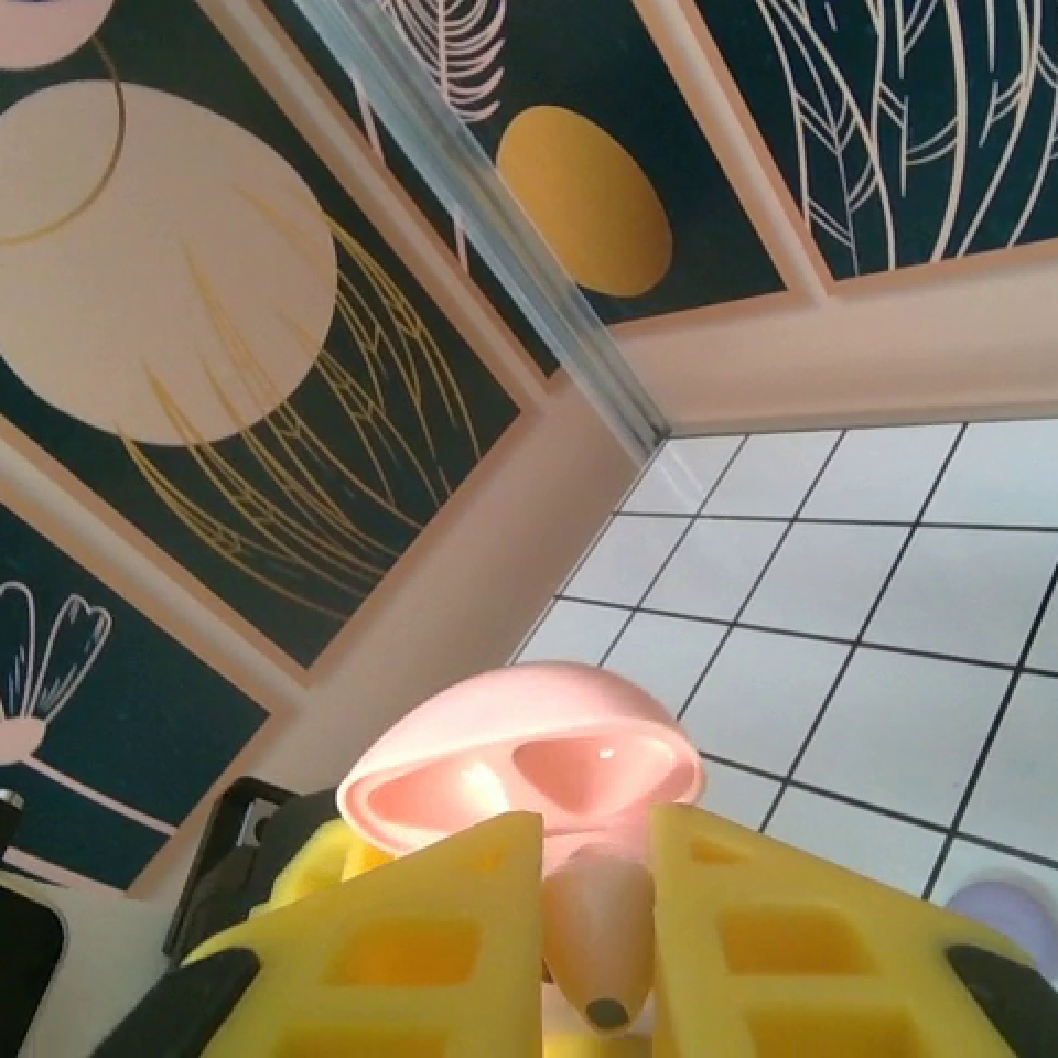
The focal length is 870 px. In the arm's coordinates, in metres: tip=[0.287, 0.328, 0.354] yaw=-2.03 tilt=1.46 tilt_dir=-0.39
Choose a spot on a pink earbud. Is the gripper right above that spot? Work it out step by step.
Pink earbud: pixel (602, 924)
Going straight down, the gripper lands at: (598, 859)
Error right in the image: about 0.001 m
Error up in the image: about -0.009 m
Image right, in the arm's axes = (cos(yaw), sin(yaw)) = (cos(-2.03), sin(-2.03)) = (-0.443, -0.896)
Image up, in the arm's axes = (-sin(yaw), cos(yaw)) = (0.896, -0.443)
Move = error right * image right + error up * image up = 0.001 * (-0.443, -0.896) + (-0.009) * (0.896, -0.443) = (-0.009, 0.003) m
Goal = tip + move = (0.287, 0.328) + (-0.009, 0.003) = (0.278, 0.331) m
Length of the move = sqrt((-0.009)^2 + 0.003^2) = 0.009 m
Lined up (within 0.02 m)? 0.009 < 0.02, so yes
